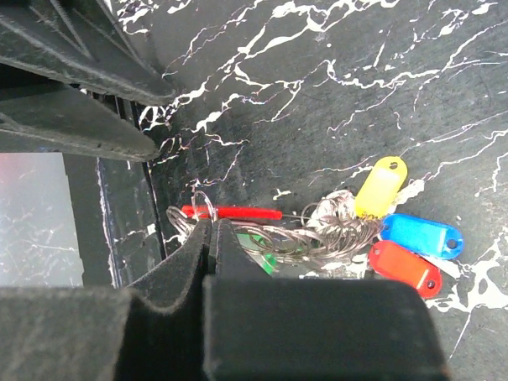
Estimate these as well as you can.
Q: Determine whether the blue tag at pixel (428,237) must move left or right to become horizontally centred in the image.
A: left
Q: In terms of width, is the yellow tag at pixel (374,200) larger than 0.41 in? Return a boolean.
A: true
Q: How far should the blue tag at pixel (428,237) move left/right, up/down and forward/back, in the camera's frame, to reach where the yellow tag at pixel (374,200) is? [inches]
A: 1.0 in left; 0.9 in up; 0.9 in forward
Q: Compared with 2 in, is the blue tag at pixel (428,237) wider? Return a boolean.
A: false
